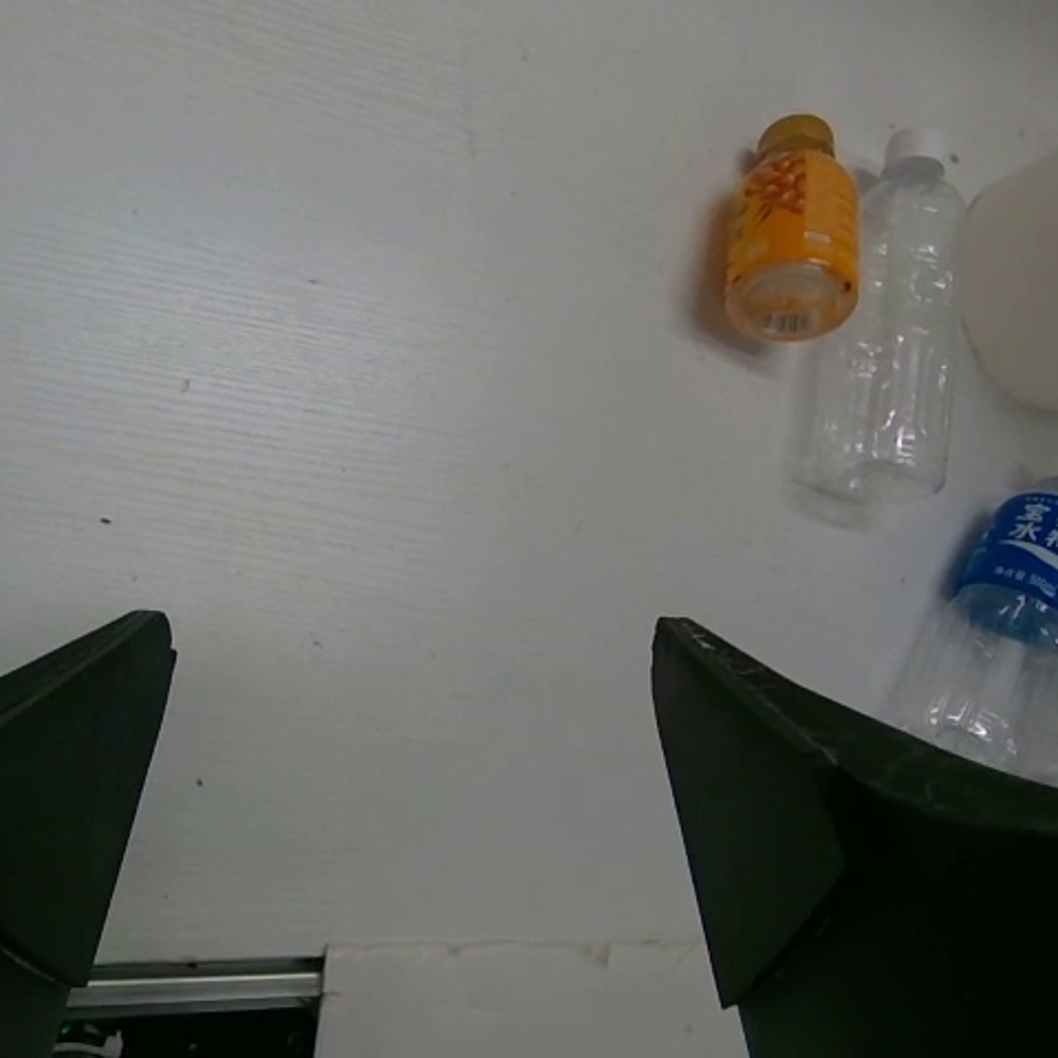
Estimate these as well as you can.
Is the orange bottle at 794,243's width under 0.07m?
Yes
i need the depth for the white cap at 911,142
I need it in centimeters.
47.9
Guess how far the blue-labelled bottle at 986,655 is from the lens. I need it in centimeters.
52.7
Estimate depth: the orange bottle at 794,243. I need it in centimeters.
40.8
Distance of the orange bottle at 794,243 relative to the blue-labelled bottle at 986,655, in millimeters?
295
